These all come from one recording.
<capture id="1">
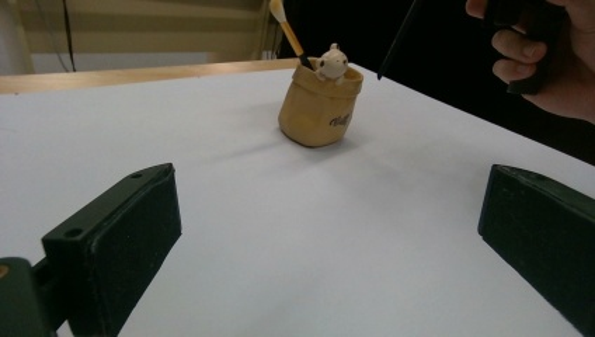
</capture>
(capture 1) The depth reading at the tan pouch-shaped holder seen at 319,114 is 31.0 cm.
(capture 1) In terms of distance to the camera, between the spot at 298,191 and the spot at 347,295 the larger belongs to the spot at 298,191.
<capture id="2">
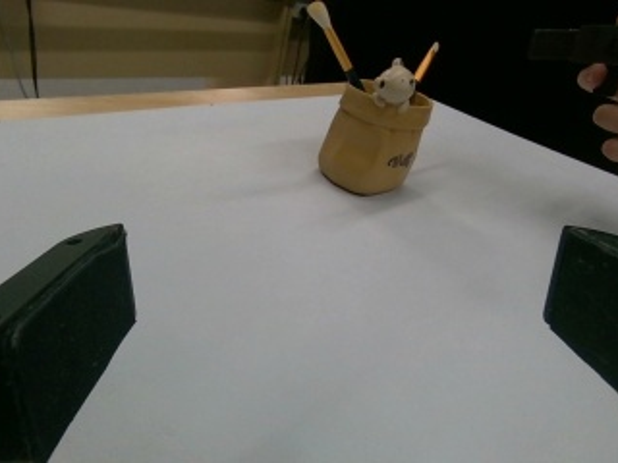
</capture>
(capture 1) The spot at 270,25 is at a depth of 191.9 cm.
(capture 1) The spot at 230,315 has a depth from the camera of 16.3 cm.
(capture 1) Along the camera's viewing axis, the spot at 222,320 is 15.9 cm out.
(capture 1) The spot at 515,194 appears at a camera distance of 8.1 cm.
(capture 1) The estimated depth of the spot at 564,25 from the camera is 25.5 cm.
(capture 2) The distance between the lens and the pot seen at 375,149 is 32.6 cm.
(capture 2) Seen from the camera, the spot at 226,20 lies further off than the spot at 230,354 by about 149.4 cm.
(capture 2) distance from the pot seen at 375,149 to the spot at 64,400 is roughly 29.1 cm
